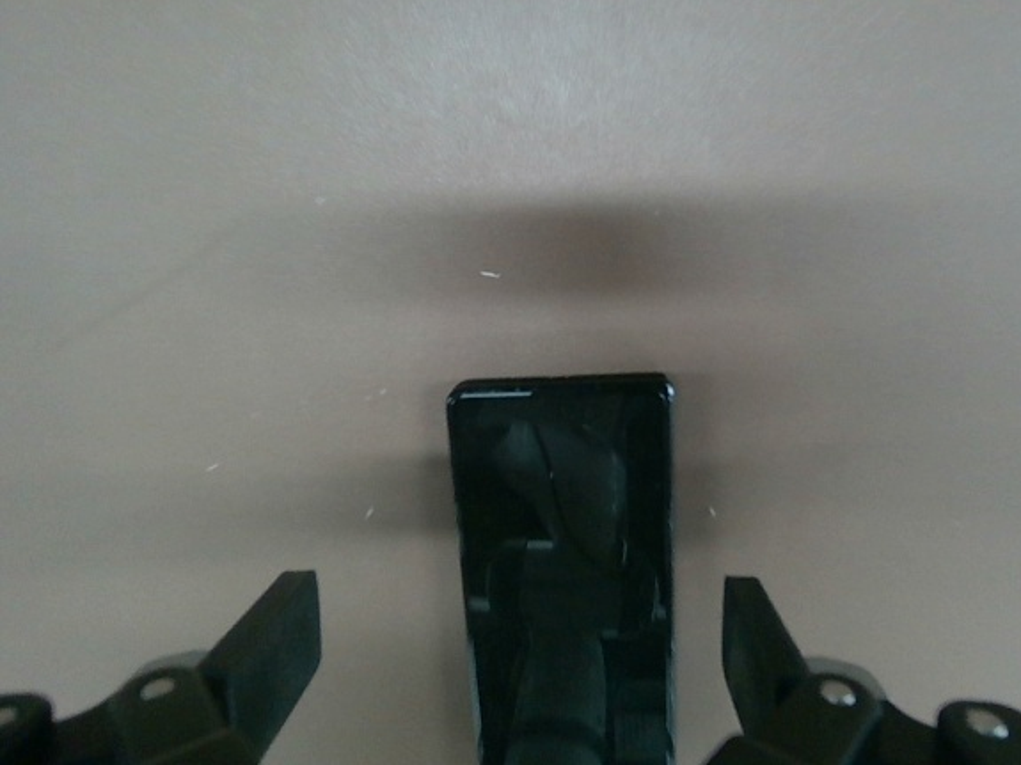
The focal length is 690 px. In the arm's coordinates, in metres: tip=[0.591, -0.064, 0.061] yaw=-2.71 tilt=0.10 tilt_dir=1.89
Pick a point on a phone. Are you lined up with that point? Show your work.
Phone: pixel (565, 572)
Going straight down, the gripper lands at: (538, 496)
Gap right in the picture ~ 0.008 m
Gap up in the picture ~ -0.026 m
Picture right, in the arm's axes = (cos(yaw), sin(yaw)) = (cos(-2.71), sin(-2.71)) = (-0.908, -0.418)
Picture up, in the arm's axes = (-sin(yaw), cos(yaw)) = (0.418, -0.908)
Move = gap right * picture right + gap up * picture up = 0.008 * (-0.908, -0.418) + (-0.026) * (0.418, -0.908) = (-0.018, 0.020) m
Goal = tip + move = (0.591, -0.064) + (-0.018, 0.020) = (0.573, -0.044) m
Distance to move = sqrt((-0.018)**2 + 0.020**2) = 0.027 m
Lined up (within 0.02 m)? 0.027 >= 0.02, so no
